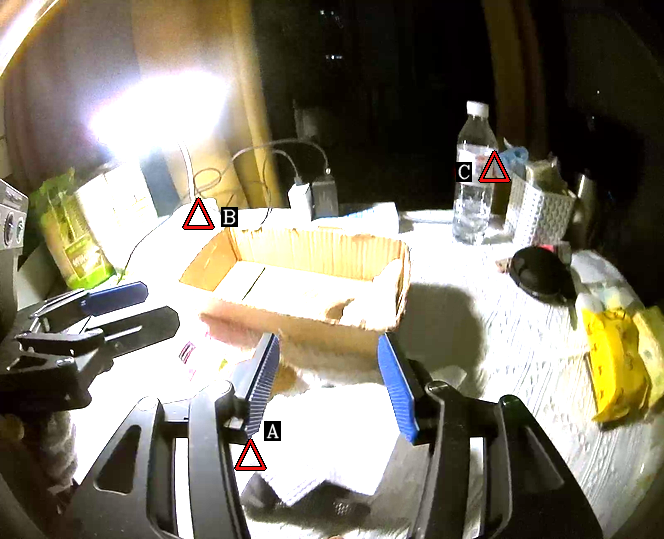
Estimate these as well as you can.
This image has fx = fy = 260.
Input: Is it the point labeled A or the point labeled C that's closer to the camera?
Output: The point labeled A
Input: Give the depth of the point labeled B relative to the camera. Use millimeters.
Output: 414 millimetres
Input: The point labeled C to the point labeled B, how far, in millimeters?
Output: 488 millimetres
